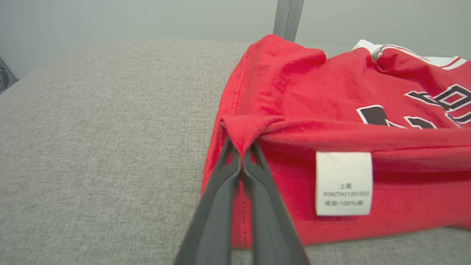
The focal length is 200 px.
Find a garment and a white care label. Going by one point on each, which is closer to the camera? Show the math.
Garment: at (309, 102), depth ≈ 19.4 cm
White care label: at (344, 167), depth ≈ 10.2 cm
Comparison: 10.2 < 19.4
Closer to the camera: white care label
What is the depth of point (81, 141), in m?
0.166
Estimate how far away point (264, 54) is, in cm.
22.2
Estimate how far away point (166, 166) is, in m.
0.151
